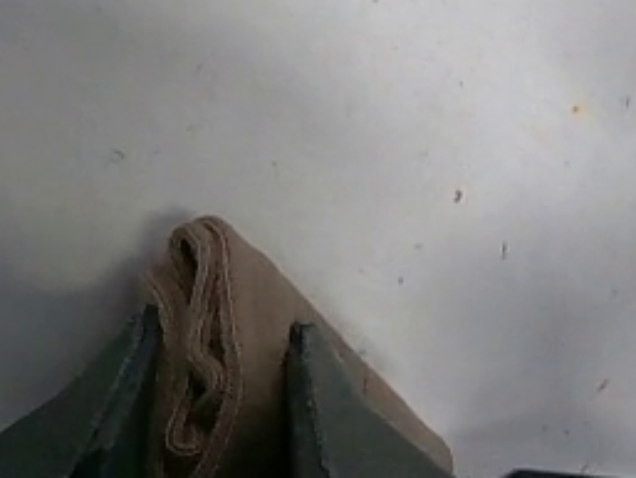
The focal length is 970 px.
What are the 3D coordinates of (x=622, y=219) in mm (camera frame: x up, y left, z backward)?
(5, -81, -264)

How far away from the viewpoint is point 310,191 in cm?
18.3

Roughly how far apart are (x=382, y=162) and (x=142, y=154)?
5.6 cm

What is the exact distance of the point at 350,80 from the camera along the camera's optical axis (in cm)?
18.2

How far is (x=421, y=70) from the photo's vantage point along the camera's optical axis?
194 mm

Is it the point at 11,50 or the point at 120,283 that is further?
the point at 120,283

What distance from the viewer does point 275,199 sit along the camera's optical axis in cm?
17.8

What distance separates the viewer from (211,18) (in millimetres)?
157

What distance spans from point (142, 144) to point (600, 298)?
15.8 centimetres

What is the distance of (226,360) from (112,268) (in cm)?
3.2

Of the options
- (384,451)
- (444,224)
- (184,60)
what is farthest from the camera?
(444,224)

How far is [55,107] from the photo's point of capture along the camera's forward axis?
0.468ft

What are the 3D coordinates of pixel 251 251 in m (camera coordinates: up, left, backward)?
(-0.002, 0.011, -0.163)

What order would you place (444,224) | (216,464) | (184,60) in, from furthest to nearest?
(444,224)
(184,60)
(216,464)

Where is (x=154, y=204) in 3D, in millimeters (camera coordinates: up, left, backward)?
(6, 27, -160)

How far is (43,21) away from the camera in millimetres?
137

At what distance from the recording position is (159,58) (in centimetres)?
15.2

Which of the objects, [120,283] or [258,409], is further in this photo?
[120,283]

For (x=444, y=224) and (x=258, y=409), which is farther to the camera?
(x=444, y=224)

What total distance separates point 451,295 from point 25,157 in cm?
11.3

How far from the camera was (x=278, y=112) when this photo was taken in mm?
172

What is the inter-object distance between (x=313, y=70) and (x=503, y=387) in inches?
4.43
